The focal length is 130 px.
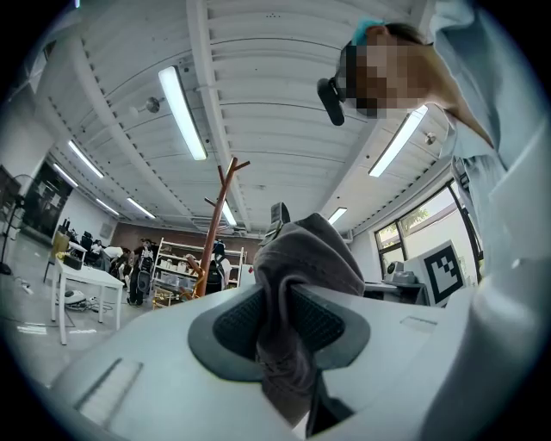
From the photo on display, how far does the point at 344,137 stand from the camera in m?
1.54

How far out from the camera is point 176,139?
5.248ft

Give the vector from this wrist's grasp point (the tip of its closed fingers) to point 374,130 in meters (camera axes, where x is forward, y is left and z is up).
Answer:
(1.083, -1.211, 1.165)

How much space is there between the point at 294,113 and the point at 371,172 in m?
1.38

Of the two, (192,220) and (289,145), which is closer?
(289,145)

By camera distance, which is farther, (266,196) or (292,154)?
(266,196)

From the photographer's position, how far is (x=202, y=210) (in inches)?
144.58

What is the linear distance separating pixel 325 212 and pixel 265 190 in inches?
69.30

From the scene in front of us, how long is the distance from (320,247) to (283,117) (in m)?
1.84

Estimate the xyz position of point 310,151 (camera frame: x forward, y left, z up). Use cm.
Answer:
(182.1, -53.0, 105.4)

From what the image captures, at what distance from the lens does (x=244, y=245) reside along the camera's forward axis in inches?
171.15

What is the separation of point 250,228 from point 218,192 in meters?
1.78

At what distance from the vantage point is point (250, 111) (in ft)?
4.37

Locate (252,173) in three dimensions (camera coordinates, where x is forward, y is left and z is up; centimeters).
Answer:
(231.2, 42.5, 86.1)

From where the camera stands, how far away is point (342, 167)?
2.03 metres

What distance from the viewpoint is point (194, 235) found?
14.249ft

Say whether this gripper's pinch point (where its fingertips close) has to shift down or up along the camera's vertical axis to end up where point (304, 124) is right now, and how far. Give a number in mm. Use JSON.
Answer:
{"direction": "up", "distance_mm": 1304}

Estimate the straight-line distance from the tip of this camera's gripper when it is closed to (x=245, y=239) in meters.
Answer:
4.52

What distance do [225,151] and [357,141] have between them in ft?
6.36

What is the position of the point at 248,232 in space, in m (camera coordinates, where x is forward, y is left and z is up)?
(4.406, 0.939, -0.420)

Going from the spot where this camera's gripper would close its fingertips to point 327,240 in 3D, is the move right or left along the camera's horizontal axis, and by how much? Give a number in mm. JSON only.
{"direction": "right", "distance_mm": 41}

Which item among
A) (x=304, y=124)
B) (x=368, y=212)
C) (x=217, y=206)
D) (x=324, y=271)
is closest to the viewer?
(x=324, y=271)

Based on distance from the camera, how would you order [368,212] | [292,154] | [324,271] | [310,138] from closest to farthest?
[324,271], [310,138], [292,154], [368,212]

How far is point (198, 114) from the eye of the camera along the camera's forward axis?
4.265ft

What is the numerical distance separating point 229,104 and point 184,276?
4552 mm

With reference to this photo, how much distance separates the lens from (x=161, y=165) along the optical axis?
80.52 inches

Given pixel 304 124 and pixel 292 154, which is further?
pixel 292 154
